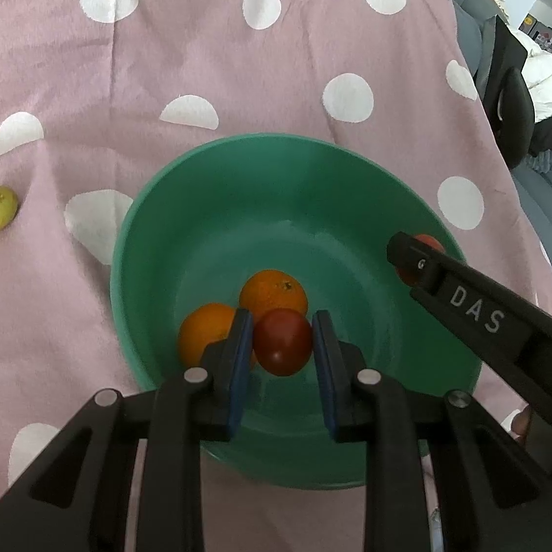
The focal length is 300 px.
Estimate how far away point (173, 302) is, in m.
0.18
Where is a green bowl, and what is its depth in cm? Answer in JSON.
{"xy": [237, 208], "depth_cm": 22.3}
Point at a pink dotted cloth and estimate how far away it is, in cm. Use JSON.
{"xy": [63, 59], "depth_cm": 19.7}
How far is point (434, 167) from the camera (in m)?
0.34
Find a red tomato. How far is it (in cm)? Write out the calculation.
Location: (280, 333)
Endpoints: (282, 308), (282, 376)
Size in pixels = 376 - 308 = 68 px
Physical size ≈ 2.8 cm
Distance = focal length × physical size / size in pixels = 300 × 2.8 / 68 = 12.4 cm
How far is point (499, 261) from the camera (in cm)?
31.0
